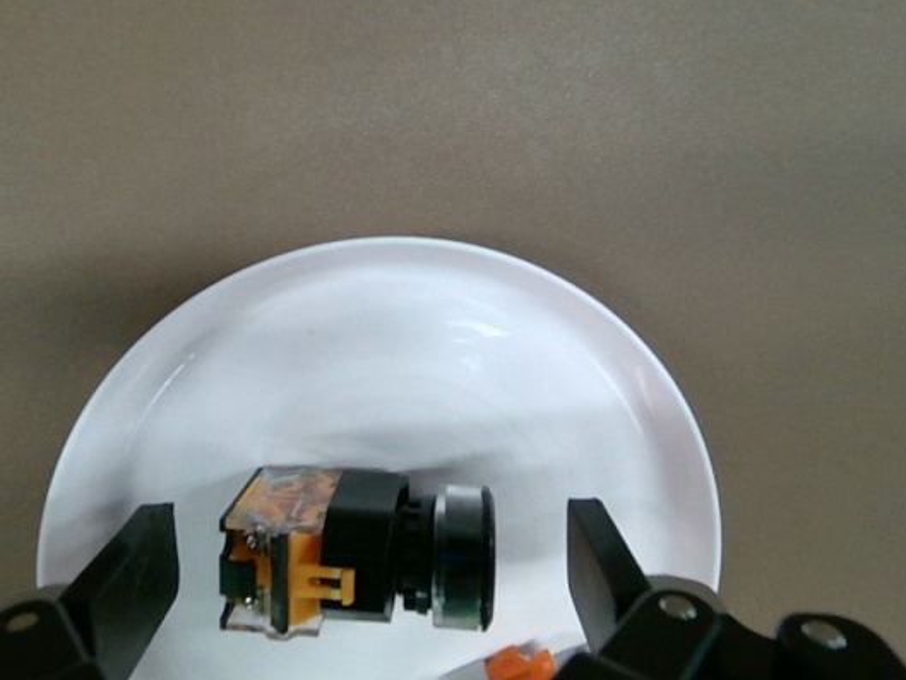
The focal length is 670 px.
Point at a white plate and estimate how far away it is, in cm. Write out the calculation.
Location: (442, 362)
Opposite edges: (60, 459), (706, 459)
Size in the image = 706 - 60 = 646 px
Real size ≈ 17.3 cm
Depth = focal length × real size / size in the image = 670 × 17.3 / 646 = 17.9 cm
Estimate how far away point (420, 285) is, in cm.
18.2
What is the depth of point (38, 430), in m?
0.19
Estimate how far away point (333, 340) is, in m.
0.18
